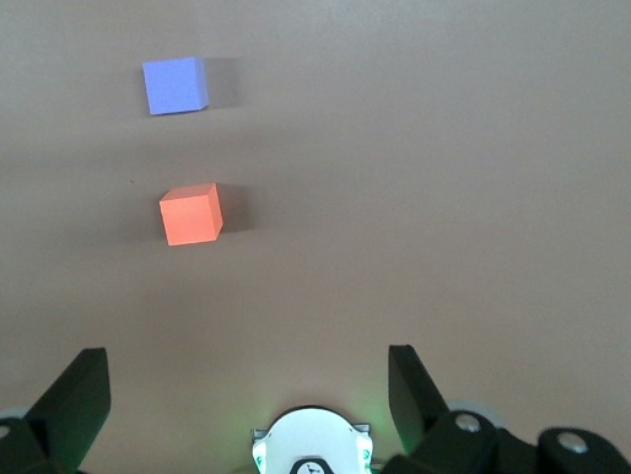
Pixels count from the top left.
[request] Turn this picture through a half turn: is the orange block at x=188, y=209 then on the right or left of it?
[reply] right
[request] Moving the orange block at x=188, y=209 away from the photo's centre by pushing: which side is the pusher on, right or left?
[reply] right
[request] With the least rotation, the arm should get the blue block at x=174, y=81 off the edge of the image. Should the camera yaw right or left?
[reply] right
